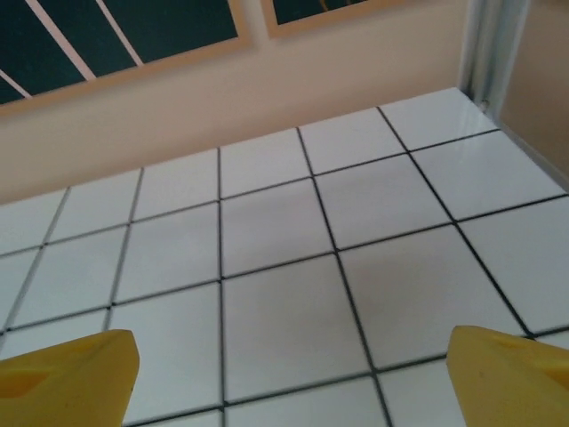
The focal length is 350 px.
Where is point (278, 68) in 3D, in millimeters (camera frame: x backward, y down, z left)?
(-397, -168, 6)

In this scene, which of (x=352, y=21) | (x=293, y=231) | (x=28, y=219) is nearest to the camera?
(x=293, y=231)

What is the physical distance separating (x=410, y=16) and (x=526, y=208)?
0.240 meters

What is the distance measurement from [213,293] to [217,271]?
2.1 centimetres

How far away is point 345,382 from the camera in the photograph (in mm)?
222

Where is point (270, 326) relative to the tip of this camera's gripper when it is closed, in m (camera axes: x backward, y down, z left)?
(-0.166, 0.046, 0.012)

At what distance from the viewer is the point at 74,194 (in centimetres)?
43.2

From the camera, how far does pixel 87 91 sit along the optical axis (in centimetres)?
38.1

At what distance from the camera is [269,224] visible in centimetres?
32.9

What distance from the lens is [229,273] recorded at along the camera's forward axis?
0.985 ft

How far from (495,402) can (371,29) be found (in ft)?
1.306

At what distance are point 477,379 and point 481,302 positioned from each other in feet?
0.606

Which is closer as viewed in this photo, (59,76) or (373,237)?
(373,237)

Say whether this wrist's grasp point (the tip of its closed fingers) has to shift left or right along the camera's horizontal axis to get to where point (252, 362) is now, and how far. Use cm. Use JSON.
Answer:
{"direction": "left", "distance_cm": 2.4}

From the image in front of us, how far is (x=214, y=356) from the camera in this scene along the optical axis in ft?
0.828

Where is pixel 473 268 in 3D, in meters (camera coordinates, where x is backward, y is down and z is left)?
(-0.257, 0.038, -0.139)

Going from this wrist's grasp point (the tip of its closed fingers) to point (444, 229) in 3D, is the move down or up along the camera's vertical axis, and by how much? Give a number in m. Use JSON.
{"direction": "up", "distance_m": 0.025}

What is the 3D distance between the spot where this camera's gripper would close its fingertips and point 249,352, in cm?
17.0

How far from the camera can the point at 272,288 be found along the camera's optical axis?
11.06 inches

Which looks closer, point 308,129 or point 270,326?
point 270,326

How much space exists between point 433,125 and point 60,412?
1.302ft

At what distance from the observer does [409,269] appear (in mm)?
267

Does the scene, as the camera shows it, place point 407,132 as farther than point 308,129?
No

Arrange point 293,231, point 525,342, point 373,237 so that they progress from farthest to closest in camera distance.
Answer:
point 293,231, point 373,237, point 525,342

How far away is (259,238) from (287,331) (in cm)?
9.4

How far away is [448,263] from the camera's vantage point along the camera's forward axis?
0.865 ft

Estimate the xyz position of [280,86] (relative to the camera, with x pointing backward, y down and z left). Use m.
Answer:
(-0.411, -0.153, 0.004)
